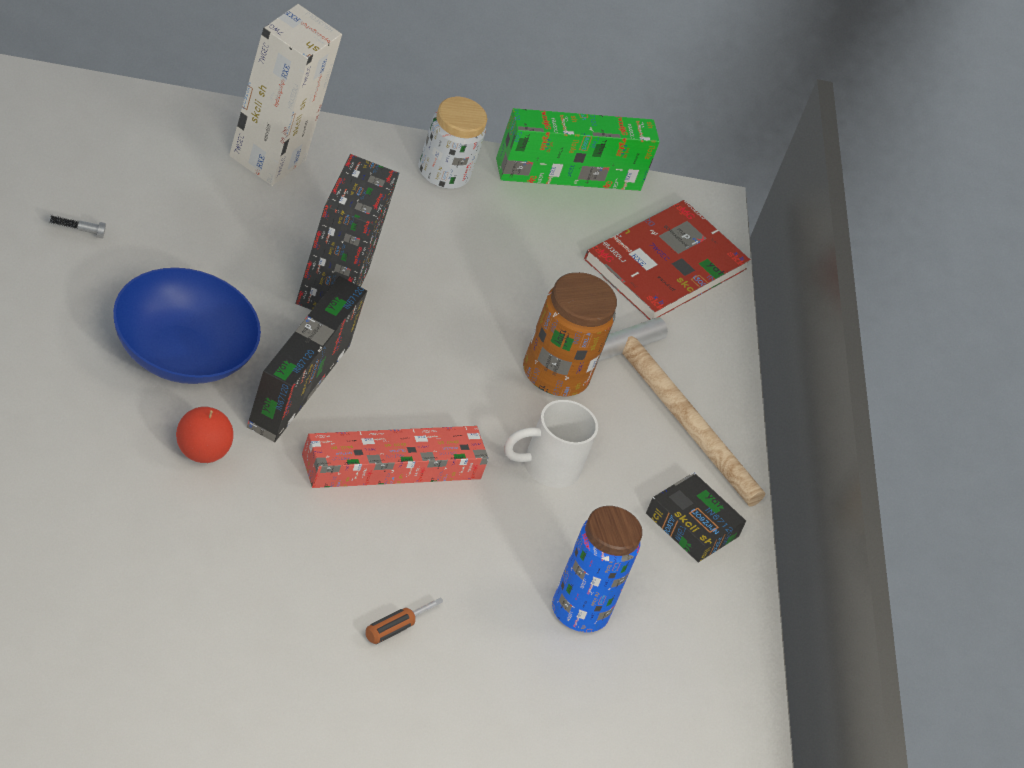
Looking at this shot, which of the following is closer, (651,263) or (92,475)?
(92,475)

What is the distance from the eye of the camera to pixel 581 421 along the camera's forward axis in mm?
3990

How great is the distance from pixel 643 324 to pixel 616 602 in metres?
0.454

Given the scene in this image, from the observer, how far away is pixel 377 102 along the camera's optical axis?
5.765 meters

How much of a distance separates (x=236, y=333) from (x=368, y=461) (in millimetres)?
237

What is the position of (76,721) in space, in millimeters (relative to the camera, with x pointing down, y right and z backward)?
(346, -447, -3599)

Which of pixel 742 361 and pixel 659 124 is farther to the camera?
pixel 659 124

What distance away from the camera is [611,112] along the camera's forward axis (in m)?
5.895

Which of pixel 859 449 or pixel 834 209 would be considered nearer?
pixel 859 449

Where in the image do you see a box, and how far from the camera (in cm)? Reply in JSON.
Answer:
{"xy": [394, 456], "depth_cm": 390.6}

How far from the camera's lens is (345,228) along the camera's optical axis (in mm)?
3980

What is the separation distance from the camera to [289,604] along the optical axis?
12.382ft

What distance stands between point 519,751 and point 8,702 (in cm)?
54.2

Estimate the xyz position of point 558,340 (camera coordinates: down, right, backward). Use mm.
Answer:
(-50, 53, -4020)

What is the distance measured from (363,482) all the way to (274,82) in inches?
20.31

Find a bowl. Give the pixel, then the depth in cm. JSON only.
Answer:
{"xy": [186, 325], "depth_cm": 400.8}

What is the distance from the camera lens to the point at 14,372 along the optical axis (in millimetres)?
3900

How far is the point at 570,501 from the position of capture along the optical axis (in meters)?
3.979

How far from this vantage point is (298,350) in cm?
389.8
